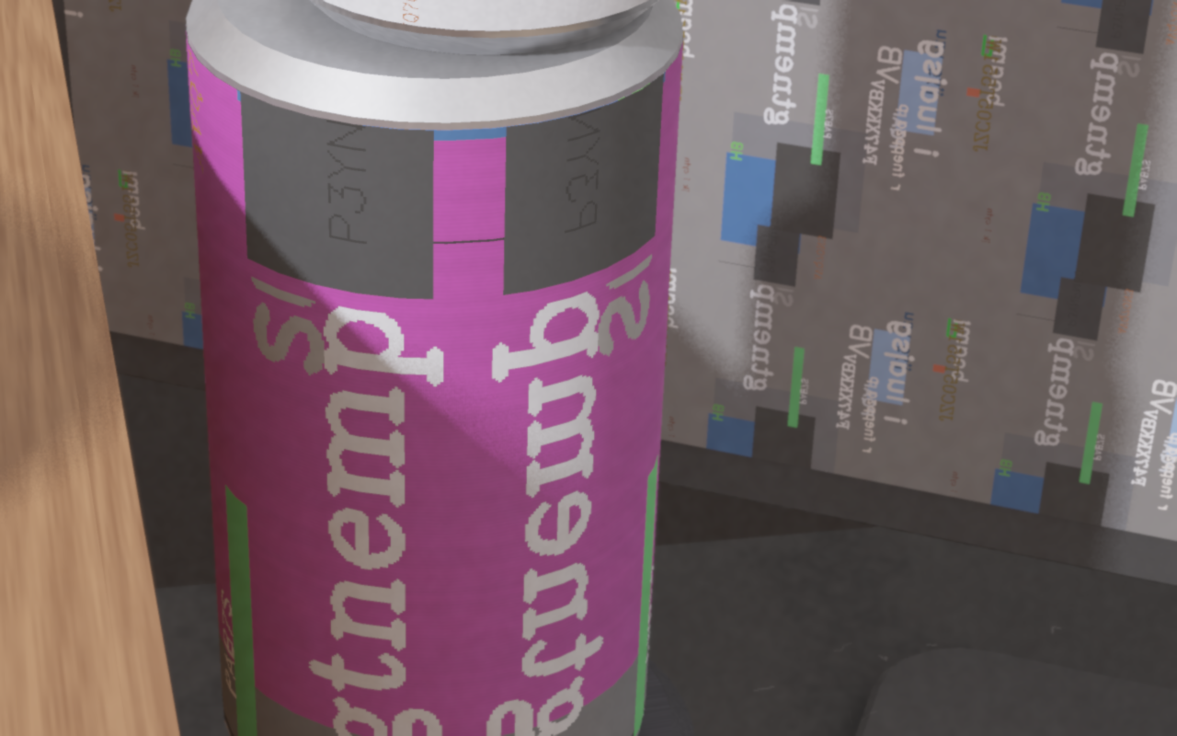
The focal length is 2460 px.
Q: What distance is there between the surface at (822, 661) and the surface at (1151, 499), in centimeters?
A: About 16.4 cm apart.
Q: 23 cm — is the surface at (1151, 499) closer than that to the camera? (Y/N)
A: N
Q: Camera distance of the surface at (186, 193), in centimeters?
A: It's about 53.0 cm away.
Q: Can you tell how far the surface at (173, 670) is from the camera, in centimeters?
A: Approximately 62.9 cm.
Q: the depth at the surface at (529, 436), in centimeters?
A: 32.6 cm or so.
